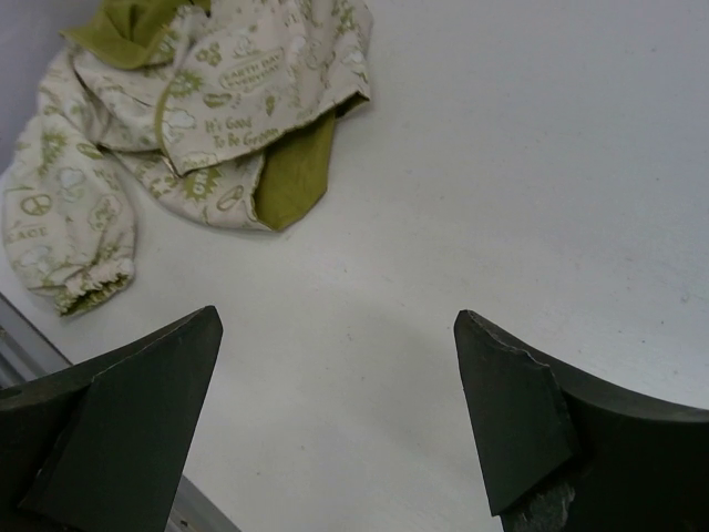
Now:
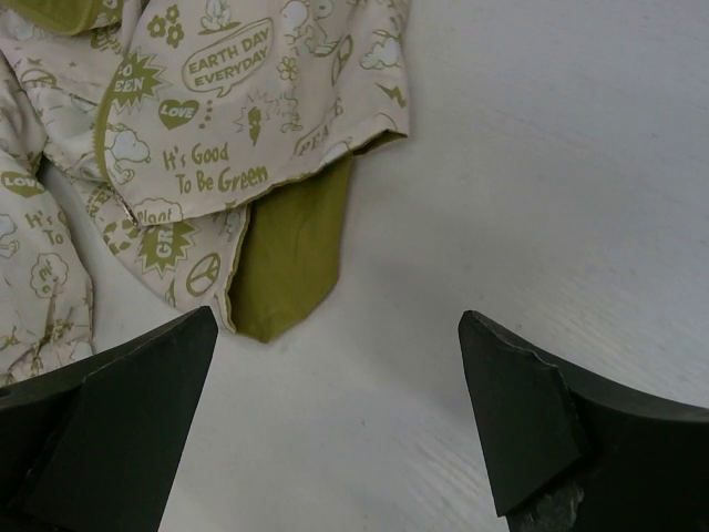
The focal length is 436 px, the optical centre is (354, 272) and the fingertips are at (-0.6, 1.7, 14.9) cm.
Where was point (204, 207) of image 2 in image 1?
[234, 153]
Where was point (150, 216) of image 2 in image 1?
[192, 163]
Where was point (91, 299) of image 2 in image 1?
[135, 232]
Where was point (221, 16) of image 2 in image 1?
[248, 47]
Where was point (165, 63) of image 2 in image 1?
[207, 75]
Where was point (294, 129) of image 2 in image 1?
[296, 106]
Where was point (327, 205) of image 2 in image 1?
[320, 145]
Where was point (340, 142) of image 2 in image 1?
[328, 101]
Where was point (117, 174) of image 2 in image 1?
[170, 137]
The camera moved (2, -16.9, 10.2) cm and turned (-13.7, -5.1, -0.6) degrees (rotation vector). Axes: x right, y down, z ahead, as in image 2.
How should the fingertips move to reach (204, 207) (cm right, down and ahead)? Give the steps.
In image 1: (234, 153)
Lens distortion: small
Corrected for the turn = (234, 153) rotated by (13.7, 5.1, 0.6) degrees = (267, 34)
Parallax in y = 34 - 207 = -173 px
Pixels from centre = 34 - 272 = -238 px
Depth = (focal length * move down - pixels from centre * move ahead) / parallax = (436 * (-16.9) - (-238) * 10.2) / (-173) = (-7368.4 - (-2427.6)) / (-173) = -4940.8 / (-173) = 28.6 cm
Right of the camera = (x - centre x) * depth / focal length = (204 - 354) * 28.6 / 436 = -9.8 cm
Down from the camera = (y - centre y) * depth / focal length = (207 - 272) * 28.6 / 436 = -4.3 cm
From the fingertips = (right, down, depth) - fingertips = (-9.8, -4.3, 28.6) - (-0.6, 1.7, 14.9) = (-9.2, -6.0, 13.7) cm
Between the fingers? no
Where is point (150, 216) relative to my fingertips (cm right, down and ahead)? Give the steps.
In image 1: (192, 163)
Lens distortion: small
Corrected for the turn = (192, 163) rotated by (13.7, 5.1, 0.6) degrees = (224, 46)
Parallax in y = 46 - 216 = -170 px
Pixels from centre = 46 - 272 = -226 px
Depth = (focal length * move down - pixels from centre * move ahead) / parallax = (436 * (-16.9) - (-226) * 10.2) / (-170) = (-7368.4 - (-2305.2)) / (-170) = -5063.2 / (-170) = 29.8 cm
Right of the camera ~ -14.1 cm
Down from the camera ~ -3.9 cm
From the fingertips = (right, down, depth) - fingertips = (-14.1, -3.9, 29.8) - (-0.6, 1.7, 14.9) = (-13.5, -5.6, 14.9) cm
Between the fingers? no
